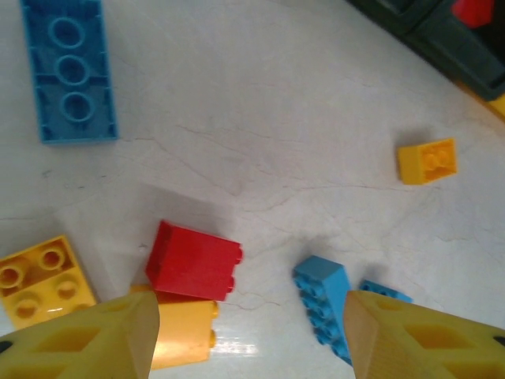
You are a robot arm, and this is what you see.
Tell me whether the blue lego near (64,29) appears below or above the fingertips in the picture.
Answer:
above
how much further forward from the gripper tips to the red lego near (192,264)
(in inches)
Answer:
2.1 in
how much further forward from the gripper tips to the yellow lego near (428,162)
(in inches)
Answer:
6.8 in
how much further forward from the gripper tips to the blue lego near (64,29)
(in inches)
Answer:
3.4 in
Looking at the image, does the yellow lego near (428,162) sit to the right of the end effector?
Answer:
yes
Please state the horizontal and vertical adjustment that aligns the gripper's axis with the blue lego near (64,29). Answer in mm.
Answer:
83 mm left, 77 mm up
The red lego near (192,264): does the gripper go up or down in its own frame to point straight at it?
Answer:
down
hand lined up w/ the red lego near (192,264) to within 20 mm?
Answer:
no
